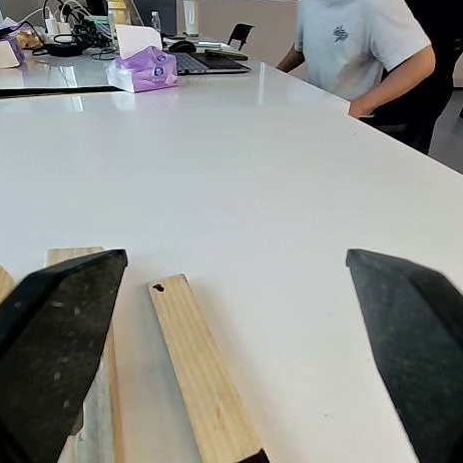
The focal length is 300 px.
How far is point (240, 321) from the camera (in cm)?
18.1
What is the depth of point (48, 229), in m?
0.247
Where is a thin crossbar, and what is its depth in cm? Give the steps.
Location: (198, 373)
Edge pixels: (177, 386), (224, 365)
Apparent span = √((224 - 177)² + (386 - 365)²) = 51 px
True span ≈ 2.3 cm
Distance from the camera = focal length · true span / apparent span = 300 · 2.3 / 51 = 13.5 cm
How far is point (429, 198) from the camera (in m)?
0.303
